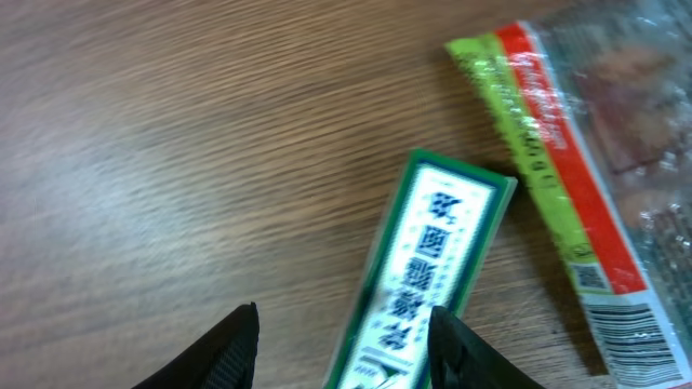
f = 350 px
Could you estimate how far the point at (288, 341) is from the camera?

Its depth is about 142 millimeters.

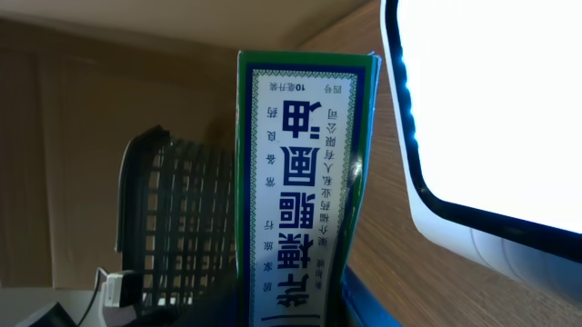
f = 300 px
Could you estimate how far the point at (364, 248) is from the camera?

Its depth is about 266 millimeters.

